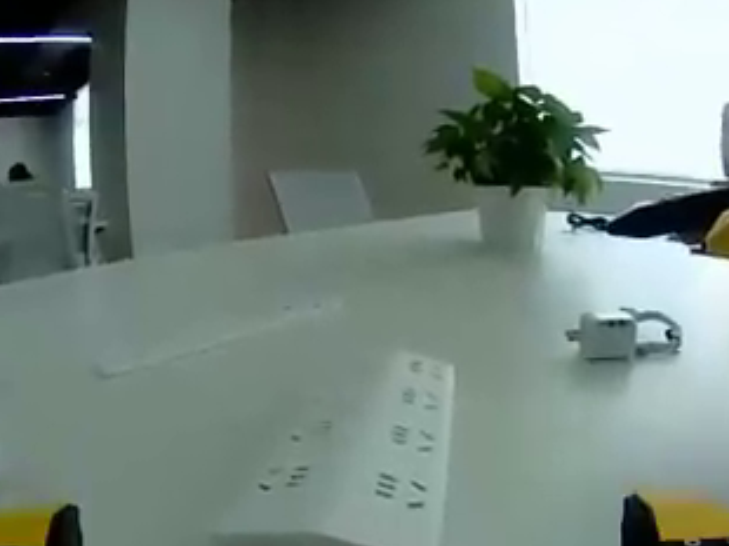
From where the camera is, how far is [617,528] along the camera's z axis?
0.192 meters

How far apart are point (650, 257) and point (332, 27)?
2816mm

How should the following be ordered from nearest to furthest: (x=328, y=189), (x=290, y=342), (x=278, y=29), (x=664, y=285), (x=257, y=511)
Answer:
(x=257, y=511)
(x=290, y=342)
(x=664, y=285)
(x=328, y=189)
(x=278, y=29)

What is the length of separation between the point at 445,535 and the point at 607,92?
247.3 centimetres

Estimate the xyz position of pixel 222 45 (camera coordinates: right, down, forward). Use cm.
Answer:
(-85.9, -139.8, 274.8)

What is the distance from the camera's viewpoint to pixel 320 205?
5.252 feet

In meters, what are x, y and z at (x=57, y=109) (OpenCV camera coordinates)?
(-3.895, -2.115, 5.250)

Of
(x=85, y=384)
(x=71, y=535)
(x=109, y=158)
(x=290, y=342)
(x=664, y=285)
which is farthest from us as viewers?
(x=109, y=158)

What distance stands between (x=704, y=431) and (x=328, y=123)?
319.3 centimetres

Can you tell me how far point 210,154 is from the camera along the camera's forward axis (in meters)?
2.856

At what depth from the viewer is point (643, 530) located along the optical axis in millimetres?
83

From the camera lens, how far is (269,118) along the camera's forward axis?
358.6cm

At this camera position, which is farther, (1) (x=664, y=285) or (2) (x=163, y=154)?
(2) (x=163, y=154)

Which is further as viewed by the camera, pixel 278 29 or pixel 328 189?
pixel 278 29

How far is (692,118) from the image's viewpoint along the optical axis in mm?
1882

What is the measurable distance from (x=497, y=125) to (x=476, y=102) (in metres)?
1.734

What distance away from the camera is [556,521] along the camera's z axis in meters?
0.204

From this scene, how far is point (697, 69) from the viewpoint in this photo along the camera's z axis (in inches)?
70.93

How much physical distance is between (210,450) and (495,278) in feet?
1.742

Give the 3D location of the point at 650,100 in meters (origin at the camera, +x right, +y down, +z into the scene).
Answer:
(1.375, -0.824, 2.001)

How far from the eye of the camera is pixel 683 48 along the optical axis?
71.59 inches

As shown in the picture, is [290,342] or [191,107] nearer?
[290,342]

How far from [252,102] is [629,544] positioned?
3.970 metres
